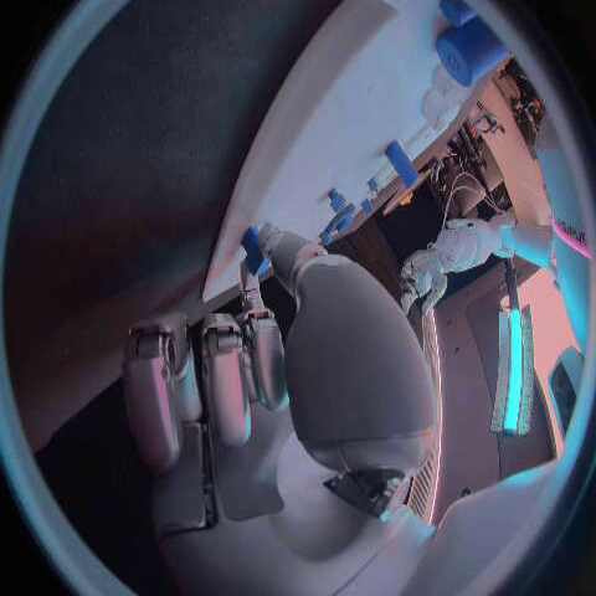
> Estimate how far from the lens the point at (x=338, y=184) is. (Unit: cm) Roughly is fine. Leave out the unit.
13
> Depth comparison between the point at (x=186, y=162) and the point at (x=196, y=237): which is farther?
point at (x=196, y=237)
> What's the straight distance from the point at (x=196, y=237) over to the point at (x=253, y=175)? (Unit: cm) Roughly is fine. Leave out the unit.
5
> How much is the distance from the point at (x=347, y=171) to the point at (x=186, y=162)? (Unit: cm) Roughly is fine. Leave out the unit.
11
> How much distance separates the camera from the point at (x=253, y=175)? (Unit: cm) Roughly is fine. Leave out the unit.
7
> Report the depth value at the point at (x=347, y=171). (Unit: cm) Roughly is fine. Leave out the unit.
12
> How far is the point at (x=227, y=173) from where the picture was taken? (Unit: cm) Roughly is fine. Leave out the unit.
7
